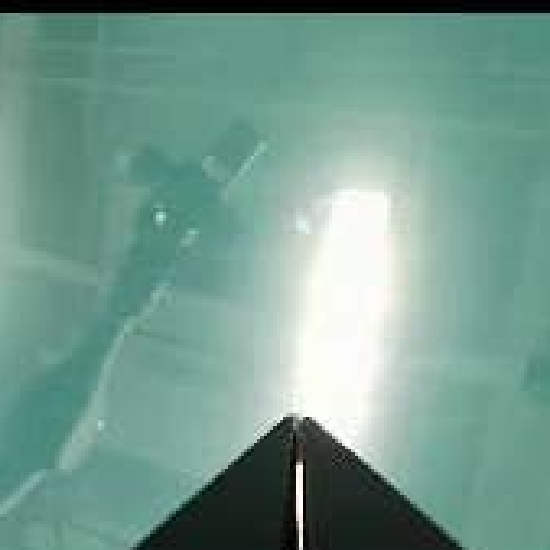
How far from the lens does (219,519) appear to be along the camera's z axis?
113 mm

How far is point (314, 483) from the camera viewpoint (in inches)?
5.25

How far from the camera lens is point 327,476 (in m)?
0.132

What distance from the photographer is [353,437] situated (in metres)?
0.370

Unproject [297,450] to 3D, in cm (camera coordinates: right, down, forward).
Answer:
(0.5, 3.5, 14.7)

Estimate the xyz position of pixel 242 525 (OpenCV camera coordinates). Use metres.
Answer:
(-0.005, 0.038, 0.110)

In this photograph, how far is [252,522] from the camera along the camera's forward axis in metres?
0.112

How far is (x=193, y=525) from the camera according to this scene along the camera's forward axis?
0.110 m

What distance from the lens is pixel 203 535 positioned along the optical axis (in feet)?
0.351

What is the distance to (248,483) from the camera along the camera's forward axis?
0.127m

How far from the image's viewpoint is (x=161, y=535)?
108 millimetres

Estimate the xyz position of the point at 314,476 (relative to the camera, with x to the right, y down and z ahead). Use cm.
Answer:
(0.7, 3.7, 13.6)
